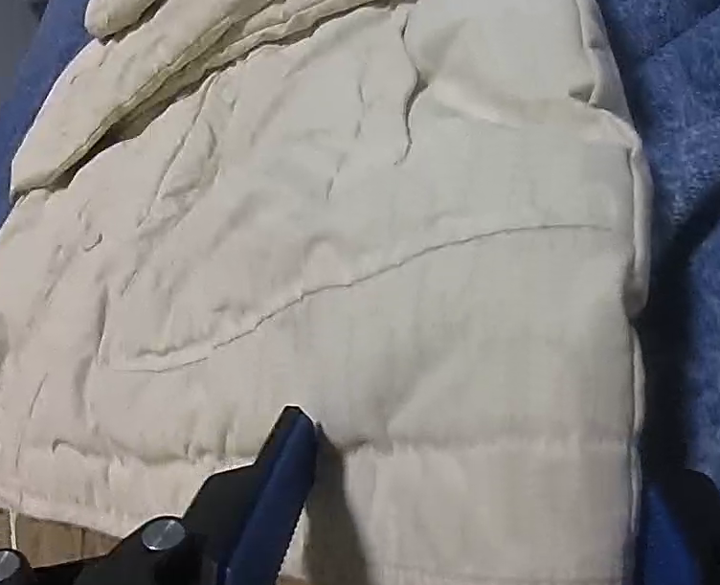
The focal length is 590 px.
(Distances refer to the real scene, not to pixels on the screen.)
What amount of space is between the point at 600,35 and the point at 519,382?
11.3cm

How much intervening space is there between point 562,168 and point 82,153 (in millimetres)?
443

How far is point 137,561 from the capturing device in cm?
7.2

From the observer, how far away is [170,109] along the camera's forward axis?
395 mm

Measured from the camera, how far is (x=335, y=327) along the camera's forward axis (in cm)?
13.7

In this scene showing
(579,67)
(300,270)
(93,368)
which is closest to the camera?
(579,67)

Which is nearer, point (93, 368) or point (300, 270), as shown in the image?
point (300, 270)

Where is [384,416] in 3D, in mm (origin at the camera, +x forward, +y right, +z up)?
(115, 4, -24)

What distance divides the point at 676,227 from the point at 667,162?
0.071ft

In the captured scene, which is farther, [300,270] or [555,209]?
[300,270]

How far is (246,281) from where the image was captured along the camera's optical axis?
0.188m

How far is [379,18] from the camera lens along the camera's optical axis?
0.296 metres

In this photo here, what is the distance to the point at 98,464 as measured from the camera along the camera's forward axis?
0.647 ft

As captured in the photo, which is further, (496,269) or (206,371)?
(206,371)

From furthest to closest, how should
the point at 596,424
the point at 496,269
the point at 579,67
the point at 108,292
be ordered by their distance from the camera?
the point at 108,292 > the point at 579,67 > the point at 496,269 > the point at 596,424

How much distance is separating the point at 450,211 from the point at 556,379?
2.03 inches

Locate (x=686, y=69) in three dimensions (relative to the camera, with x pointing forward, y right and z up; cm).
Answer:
(17.1, 11.0, 7.8)

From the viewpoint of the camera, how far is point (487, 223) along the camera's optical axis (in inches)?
4.81

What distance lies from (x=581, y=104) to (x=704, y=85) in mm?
70

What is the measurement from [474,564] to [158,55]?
0.416 metres

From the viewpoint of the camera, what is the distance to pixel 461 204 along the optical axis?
0.431 ft

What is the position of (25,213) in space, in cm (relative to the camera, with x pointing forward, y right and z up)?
(47.4, -30.8, 6.7)

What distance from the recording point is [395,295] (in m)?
0.126
